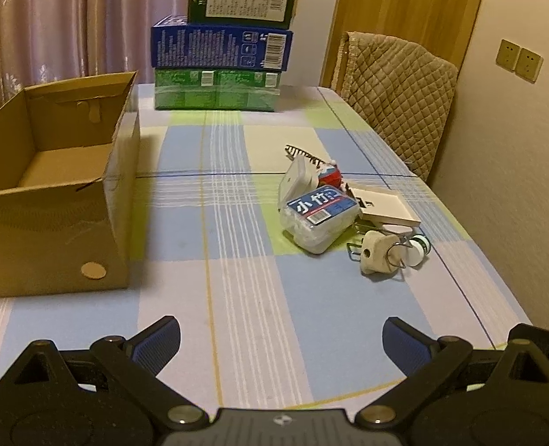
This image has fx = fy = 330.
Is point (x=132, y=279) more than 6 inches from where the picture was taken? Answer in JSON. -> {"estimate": true}
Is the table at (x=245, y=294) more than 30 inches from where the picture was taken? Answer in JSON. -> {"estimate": false}
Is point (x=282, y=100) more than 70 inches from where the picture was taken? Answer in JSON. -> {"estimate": false}
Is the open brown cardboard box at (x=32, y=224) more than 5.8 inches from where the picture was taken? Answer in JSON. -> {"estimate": true}
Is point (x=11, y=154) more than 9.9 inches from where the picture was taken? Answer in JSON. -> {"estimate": true}
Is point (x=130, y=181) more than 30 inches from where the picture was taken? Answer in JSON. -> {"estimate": false}
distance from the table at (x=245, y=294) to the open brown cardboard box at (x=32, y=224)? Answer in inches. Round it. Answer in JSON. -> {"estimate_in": 8}
